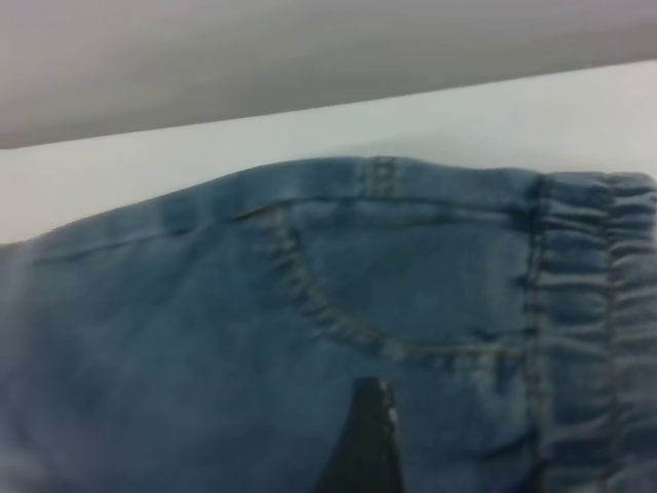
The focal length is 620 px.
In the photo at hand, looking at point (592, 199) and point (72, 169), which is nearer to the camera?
point (592, 199)

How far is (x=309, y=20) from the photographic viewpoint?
36.8cm

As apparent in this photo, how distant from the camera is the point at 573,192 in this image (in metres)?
0.288

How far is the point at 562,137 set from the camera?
0.312 m

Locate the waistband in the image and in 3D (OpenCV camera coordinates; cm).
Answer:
[585, 307], at (11.2, 2.4, 26.9)

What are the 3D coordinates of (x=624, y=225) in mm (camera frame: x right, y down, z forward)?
(133, -12, 278)

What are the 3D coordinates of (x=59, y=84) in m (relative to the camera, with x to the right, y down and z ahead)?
(-0.186, -0.118, 0.445)

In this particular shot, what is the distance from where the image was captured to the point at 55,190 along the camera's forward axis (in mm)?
448

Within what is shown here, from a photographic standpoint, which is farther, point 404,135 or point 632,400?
point 404,135

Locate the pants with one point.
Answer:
(205, 339)

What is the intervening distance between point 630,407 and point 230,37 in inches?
11.66

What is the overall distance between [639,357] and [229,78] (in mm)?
299

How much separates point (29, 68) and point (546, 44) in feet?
1.103

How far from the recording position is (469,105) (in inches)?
13.41

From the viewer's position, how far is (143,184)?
0.408 metres

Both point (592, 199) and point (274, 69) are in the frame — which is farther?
point (274, 69)

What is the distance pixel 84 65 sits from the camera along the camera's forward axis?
16.64 inches

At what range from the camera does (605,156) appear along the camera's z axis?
0.298 metres

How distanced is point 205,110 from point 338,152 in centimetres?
14.2
